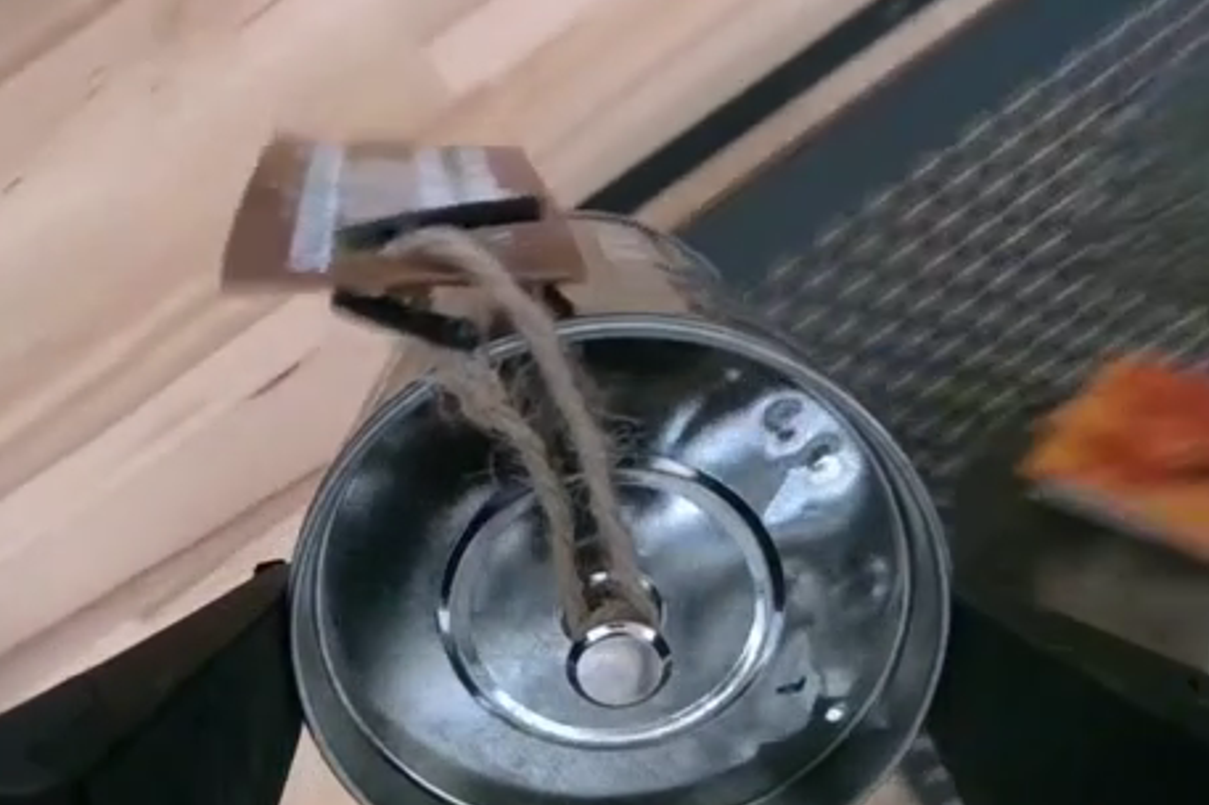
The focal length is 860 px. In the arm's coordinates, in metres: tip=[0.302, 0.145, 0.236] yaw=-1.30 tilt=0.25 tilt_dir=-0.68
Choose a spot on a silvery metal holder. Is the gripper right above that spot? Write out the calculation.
Silvery metal holder: at (617, 671)
Where the gripper would land: (618, 610)
Offset right in the picture ≈ -0.006 m
Offset up in the picture ≈ 0.001 m
Picture right, in the arm's axes = (cos(yaw), sin(yaw)) = (cos(-1.30), sin(-1.30)) = (0.267, -0.964)
Picture up, in the arm's axes = (-sin(yaw), cos(yaw)) = (0.964, 0.267)
Move = offset right · picture right + offset up · picture up = -0.006 · (0.267, -0.964) + 0.001 · (0.964, 0.267) = (-0.001, 0.006) m
Target = tip + move = (0.302, 0.145) + (-0.001, 0.006) = (0.301, 0.151) m
Length of the move = √((-0.001)² + 0.006²) = 0.006 m
Lined up (within 0.02 m)? 0.006 < 0.02, so yes
